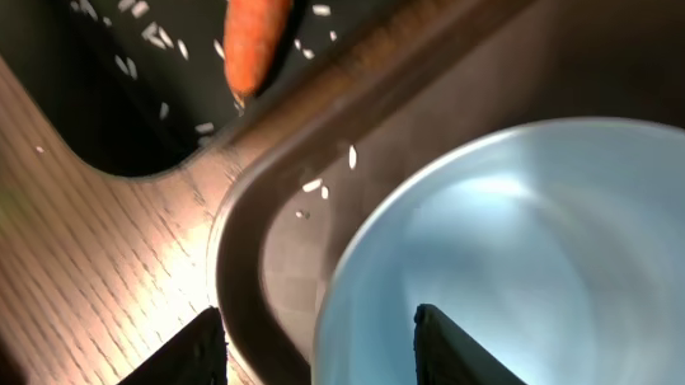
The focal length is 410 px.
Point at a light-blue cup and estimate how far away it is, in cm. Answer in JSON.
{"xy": [548, 233], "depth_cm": 13.2}
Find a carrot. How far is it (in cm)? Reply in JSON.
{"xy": [252, 27], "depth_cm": 12.9}
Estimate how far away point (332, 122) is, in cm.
13.8
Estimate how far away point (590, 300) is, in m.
0.132
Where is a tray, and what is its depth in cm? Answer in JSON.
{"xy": [608, 51], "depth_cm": 13.0}
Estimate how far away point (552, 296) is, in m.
0.135
